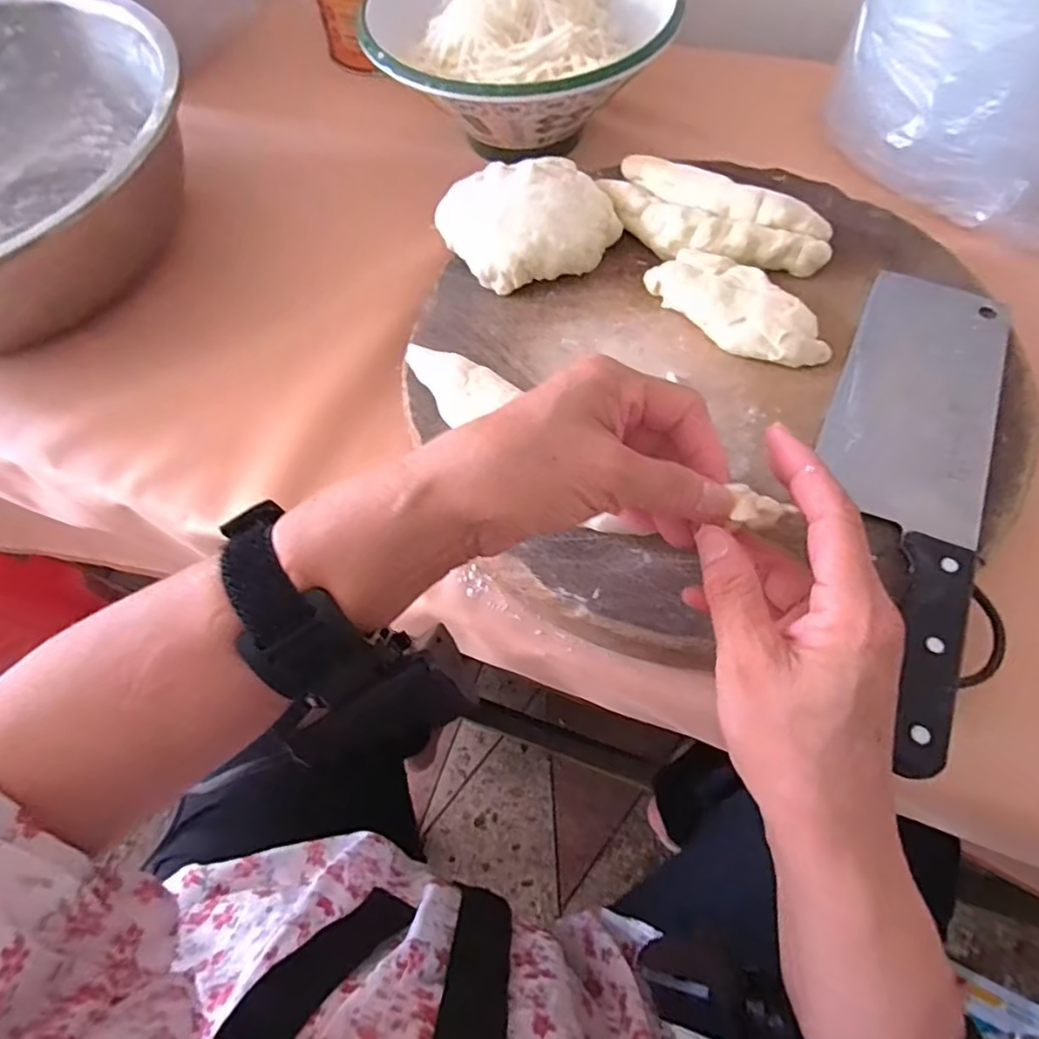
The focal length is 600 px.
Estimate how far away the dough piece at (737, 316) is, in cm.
36.4
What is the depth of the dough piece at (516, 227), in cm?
39.5
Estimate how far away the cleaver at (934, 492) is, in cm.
30.9
